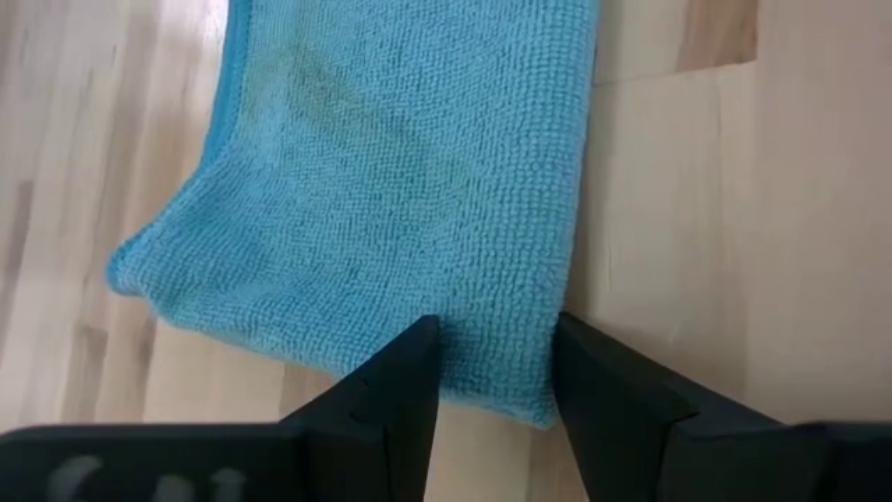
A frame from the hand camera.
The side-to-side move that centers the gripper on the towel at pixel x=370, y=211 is 0.032 m left.
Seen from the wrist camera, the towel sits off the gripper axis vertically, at 0.024 m up.
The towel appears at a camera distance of 0.125 m.
